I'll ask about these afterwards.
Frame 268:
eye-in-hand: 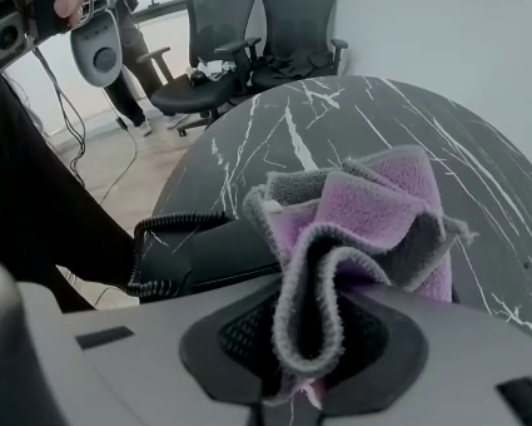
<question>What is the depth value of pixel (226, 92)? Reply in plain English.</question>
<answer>In this image, the depth of pixel (226, 92) is roughly 975 millimetres.</answer>
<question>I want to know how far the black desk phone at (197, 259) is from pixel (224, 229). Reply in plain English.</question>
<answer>In the real scene, the black desk phone at (197, 259) and pixel (224, 229) are separated by 38 millimetres, point to point.</answer>
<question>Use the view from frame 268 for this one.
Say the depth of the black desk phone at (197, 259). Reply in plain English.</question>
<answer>The camera sees the black desk phone at (197, 259) at a depth of 180 millimetres.</answer>
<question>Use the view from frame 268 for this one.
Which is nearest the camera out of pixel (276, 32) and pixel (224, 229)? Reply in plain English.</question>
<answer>Between pixel (276, 32) and pixel (224, 229), the lens is nearest to pixel (224, 229).</answer>
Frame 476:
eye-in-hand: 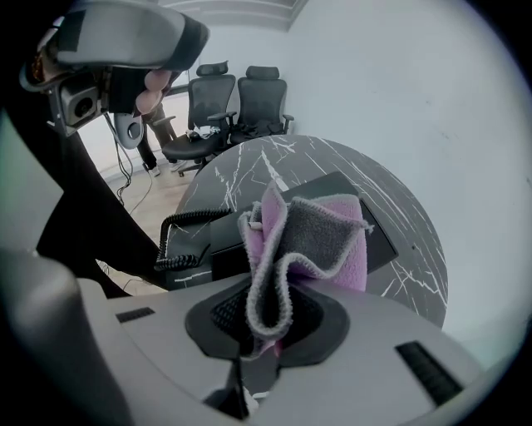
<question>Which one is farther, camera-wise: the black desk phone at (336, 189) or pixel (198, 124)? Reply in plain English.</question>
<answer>From the camera's viewpoint, the farther of the black desk phone at (336, 189) and pixel (198, 124) is pixel (198, 124).</answer>
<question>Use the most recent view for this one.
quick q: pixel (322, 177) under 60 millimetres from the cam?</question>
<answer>No.</answer>
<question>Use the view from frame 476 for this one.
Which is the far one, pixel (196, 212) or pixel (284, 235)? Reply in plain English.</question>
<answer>Comparing pixel (196, 212) with pixel (284, 235), the object at greater depth is pixel (196, 212).</answer>
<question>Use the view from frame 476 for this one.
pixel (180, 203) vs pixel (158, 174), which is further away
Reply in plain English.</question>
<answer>For pixel (180, 203) versus pixel (158, 174), the deeper object is pixel (158, 174).</answer>
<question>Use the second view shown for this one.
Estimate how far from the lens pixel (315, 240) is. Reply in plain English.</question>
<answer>The z-distance from the camera to pixel (315, 240) is 94 millimetres.</answer>
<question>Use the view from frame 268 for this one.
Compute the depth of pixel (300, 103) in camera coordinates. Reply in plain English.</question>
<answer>The depth of pixel (300, 103) is 335 millimetres.</answer>
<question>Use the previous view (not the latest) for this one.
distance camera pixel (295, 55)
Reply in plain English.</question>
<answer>Along the camera's viewing axis, pixel (295, 55) is 1037 millimetres out.</answer>
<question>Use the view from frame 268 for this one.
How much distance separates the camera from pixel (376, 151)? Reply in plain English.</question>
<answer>The camera is separated from pixel (376, 151) by 252 millimetres.</answer>
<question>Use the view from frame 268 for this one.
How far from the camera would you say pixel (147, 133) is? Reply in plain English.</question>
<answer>Pixel (147, 133) appears at a camera distance of 1600 millimetres.</answer>
